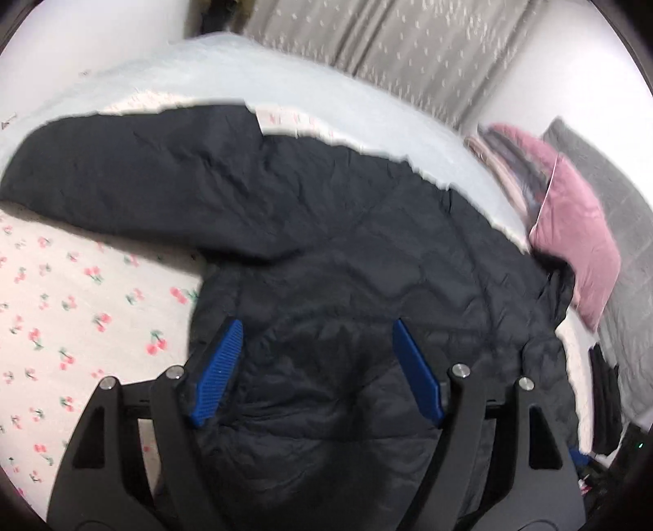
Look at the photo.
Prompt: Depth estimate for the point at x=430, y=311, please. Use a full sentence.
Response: The camera is separated from the point at x=430, y=311 by 21.1 cm.

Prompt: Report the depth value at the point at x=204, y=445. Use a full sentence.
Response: From where the picture was taken, the point at x=204, y=445 is about 9.1 cm away.

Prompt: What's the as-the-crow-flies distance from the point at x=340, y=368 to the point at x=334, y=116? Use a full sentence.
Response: From the point at x=340, y=368 to the point at x=334, y=116 it is 51.5 cm.

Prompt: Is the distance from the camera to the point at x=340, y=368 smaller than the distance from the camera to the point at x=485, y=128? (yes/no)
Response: Yes.

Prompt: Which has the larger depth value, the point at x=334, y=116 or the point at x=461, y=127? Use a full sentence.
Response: Depth comparison of the point at x=334, y=116 and the point at x=461, y=127: the farther is the point at x=461, y=127.

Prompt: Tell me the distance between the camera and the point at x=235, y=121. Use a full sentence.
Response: Along the camera's viewing axis, the point at x=235, y=121 is 22.6 cm out.

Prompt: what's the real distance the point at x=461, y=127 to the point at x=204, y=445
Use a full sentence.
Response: Measured in 3D, the distance from the point at x=461, y=127 to the point at x=204, y=445 is 274.2 cm.

